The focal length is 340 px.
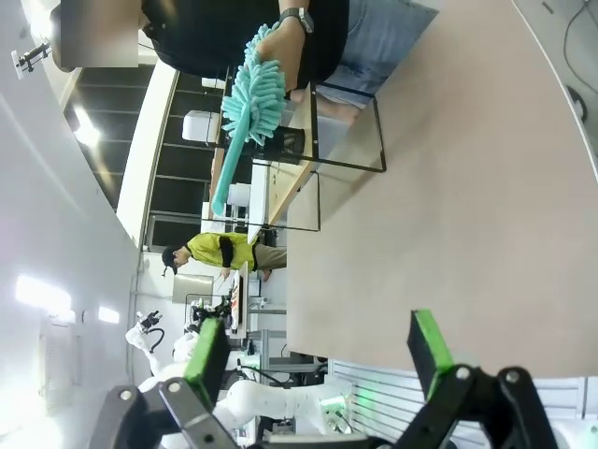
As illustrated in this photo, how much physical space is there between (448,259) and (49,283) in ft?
9.92

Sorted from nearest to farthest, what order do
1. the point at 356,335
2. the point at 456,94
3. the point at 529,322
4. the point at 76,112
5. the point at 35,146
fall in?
1. the point at 529,322
2. the point at 456,94
3. the point at 356,335
4. the point at 35,146
5. the point at 76,112

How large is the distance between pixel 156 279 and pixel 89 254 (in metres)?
2.52

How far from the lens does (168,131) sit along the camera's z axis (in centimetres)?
590.0

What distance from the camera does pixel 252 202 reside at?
8.243 ft

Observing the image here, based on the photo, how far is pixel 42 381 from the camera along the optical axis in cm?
197.2

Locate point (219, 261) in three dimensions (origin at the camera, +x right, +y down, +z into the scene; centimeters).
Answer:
(-70.3, 26.1, 275.6)

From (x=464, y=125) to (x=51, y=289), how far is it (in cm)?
312.9

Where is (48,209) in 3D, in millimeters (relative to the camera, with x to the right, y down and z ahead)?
(-2087, -172, 2212)

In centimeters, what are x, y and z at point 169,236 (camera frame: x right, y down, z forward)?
(-252.8, 11.5, 605.9)

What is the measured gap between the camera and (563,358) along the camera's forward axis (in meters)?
0.26

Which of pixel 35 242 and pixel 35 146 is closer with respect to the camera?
pixel 35 146

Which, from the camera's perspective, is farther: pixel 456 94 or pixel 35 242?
pixel 35 242

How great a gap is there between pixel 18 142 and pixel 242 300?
1.98 m

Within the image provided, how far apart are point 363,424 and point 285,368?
1544 mm

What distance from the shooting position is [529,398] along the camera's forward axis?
2.91 inches

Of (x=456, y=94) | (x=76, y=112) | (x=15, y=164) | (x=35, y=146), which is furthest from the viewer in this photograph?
(x=76, y=112)

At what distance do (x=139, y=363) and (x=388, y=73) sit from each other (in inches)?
227.84

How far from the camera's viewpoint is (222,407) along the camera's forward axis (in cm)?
92.4

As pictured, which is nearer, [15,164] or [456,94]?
[456,94]

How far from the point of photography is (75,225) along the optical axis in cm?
282.2

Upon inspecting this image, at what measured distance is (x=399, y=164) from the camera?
62.2cm

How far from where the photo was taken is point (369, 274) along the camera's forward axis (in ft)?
2.30
